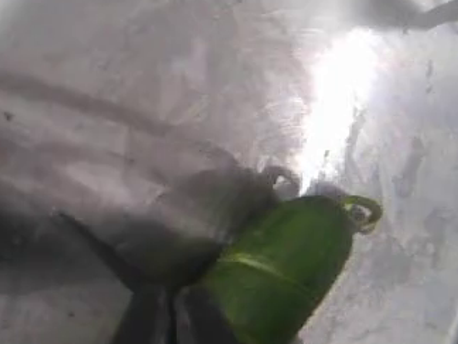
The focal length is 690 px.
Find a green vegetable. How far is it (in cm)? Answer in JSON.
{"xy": [282, 264], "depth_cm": 16.4}
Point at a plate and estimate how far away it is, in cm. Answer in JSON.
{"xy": [139, 14], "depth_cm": 14.9}
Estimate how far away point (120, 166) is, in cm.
15.3
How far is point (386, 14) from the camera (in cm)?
20.1
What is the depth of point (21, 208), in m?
0.140
